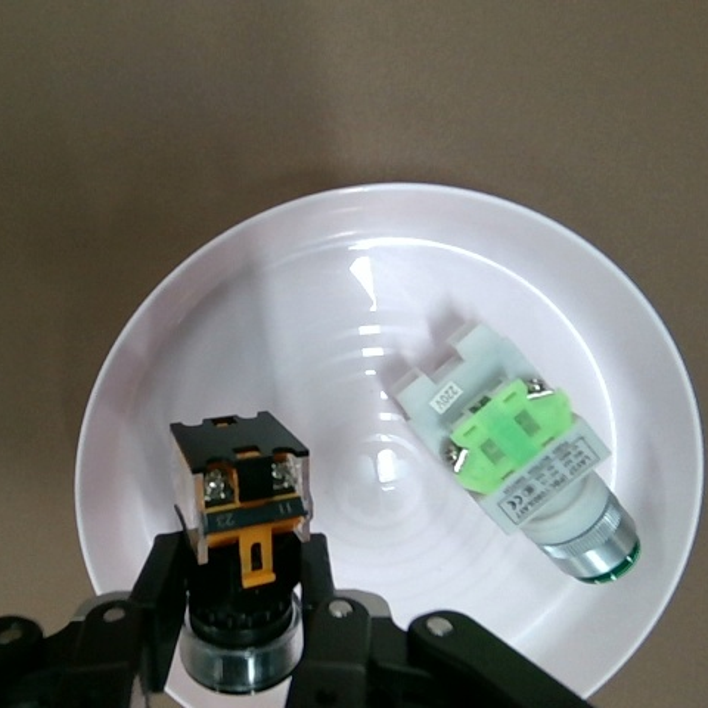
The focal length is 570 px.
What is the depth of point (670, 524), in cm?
17.3
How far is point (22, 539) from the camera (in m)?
0.187
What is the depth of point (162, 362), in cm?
16.9
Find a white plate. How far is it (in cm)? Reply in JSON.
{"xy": [309, 306], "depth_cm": 17.0}
